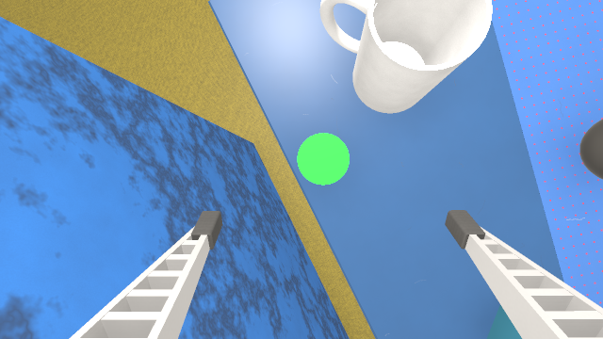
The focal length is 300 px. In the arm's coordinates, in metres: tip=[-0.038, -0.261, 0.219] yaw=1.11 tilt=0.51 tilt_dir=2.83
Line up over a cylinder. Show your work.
Cylinder: at (323, 158)
Where the gripper would land: (330, 196)
Error right in the picture: about -0.005 m
Error up in the picture: about 0.032 m
Picture right, in the arm's axes = (cos(yaw), sin(yaw)) = (cos(1.11), sin(1.11)) = (0.445, 0.896)
Picture up, in the arm's axes = (-sin(yaw), cos(yaw)) = (-0.896, 0.445)
Move = error right * picture right + error up * picture up = -0.005 * (0.445, 0.896) + 0.032 * (-0.896, 0.445) = (-0.031, 0.010) m
New position = tip + move = (-0.038, -0.261) + (-0.031, 0.010) = (-0.069, -0.251) m
Distance to move = sqrt((-0.031)^2 + 0.010^2) = 0.033 m
Already lined up (within 0.02 m)? 0.033 >= 0.02, so no
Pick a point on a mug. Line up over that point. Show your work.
Mug: at (411, 41)
Where the gripper would land: (330, 196)
Error right in the picture: about 0.072 m
Error up in the picture: about 0.135 m
Picture right, in the arm's axes = (cos(yaw), sin(yaw)) = (cos(1.11), sin(1.11)) = (0.445, 0.896)
Picture up, in the arm's axes = (-sin(yaw), cos(yaw)) = (-0.896, 0.445)
Move = error right * picture right + error up * picture up = 0.072 * (0.445, 0.896) + 0.135 * (-0.896, 0.445) = (-0.089, 0.125) m
New position = tip + move = (-0.038, -0.261) + (-0.089, 0.125) = (-0.127, -0.136) m
Distance to move = sqrt((-0.089)^2 + 0.125^2) = 0.153 m
Already lined up (within 0.02 m)? 0.153 >= 0.02, so no
